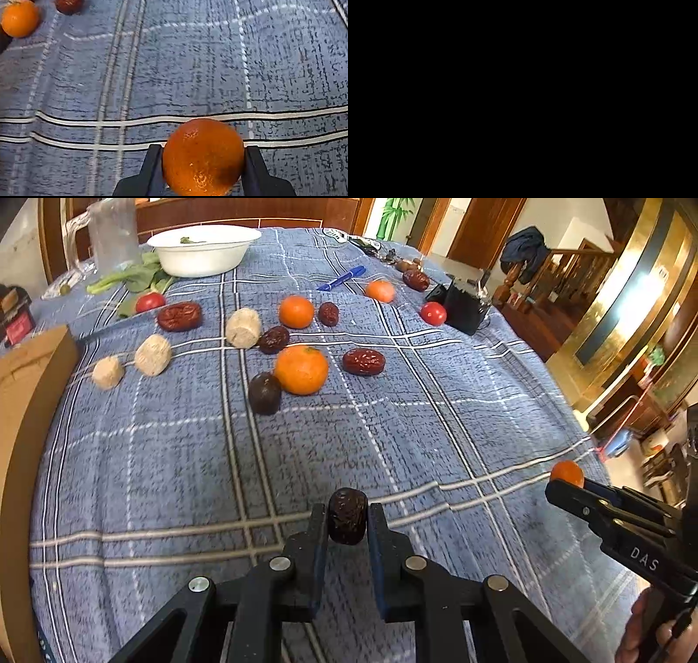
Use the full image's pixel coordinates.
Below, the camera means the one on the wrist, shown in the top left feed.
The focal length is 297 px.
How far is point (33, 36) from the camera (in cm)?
22.9
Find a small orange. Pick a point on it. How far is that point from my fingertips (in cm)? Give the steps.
Where the fingertips would meet: at (203, 157), depth ≈ 12.9 cm
Small orange: at (203, 160), depth ≈ 10.2 cm
Ahead = object depth - fingertip depth = 10.2 - 12.9 = -2.7 cm
Right of the fingertips ≈ 0.0 cm
Down from the fingertips ≈ -0.6 cm
Distance = sqrt(ahead^2 + right^2 + down^2) = sqrt((-2.7)^2 + 0.0^2 + (-0.6)^2) = 2.8 cm
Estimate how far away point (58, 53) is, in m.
0.209
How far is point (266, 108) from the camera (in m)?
0.150
